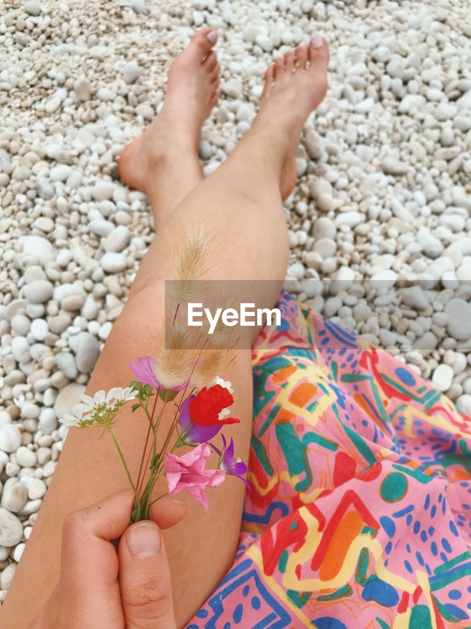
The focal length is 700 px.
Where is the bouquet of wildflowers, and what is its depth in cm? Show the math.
Location: (176, 392)
Edges: (148, 518), (193, 234)
Span in pixels = √((193 - 148)² + (518 - 234)²) = 288 px
Real span ≈ 16.0 cm
Distance from the camera = focal length · real span / span in pixels = 700 · 16.0 / 288 = 38.9 cm
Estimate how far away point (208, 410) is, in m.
0.359
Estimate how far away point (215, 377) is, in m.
0.404
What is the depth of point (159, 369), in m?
0.391
